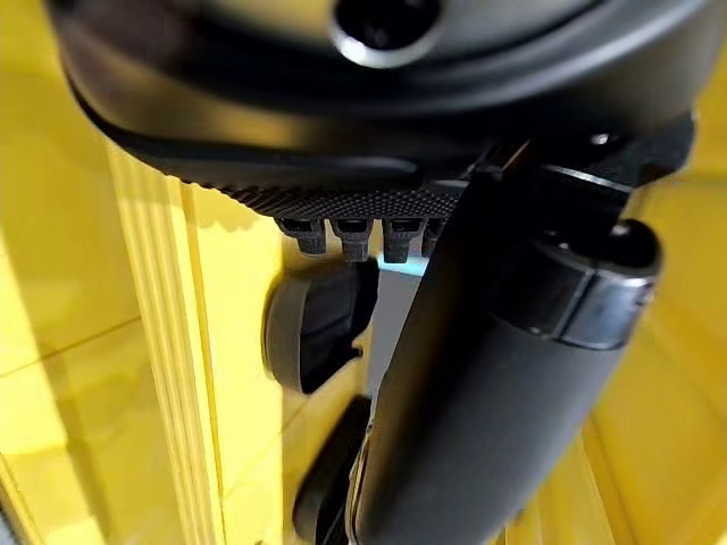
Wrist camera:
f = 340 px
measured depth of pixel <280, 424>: 46.3 cm
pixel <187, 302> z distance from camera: 28.3 cm
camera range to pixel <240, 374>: 35.7 cm
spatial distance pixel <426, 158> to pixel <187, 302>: 28.0 cm
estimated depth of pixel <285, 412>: 46.8 cm
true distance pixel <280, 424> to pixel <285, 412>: 1.6 cm
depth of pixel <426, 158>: 6.1 cm
